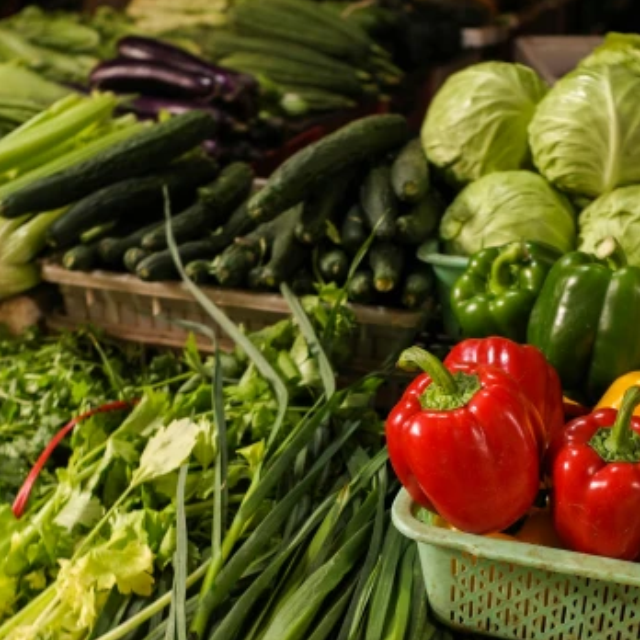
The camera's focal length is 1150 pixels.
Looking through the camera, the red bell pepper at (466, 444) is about 65 cm away.
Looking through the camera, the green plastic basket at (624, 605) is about 67 cm away.
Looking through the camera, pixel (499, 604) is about 70 cm away.
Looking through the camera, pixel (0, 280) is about 115 cm away.
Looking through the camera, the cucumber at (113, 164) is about 115 cm away.
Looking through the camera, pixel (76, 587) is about 72 cm away.
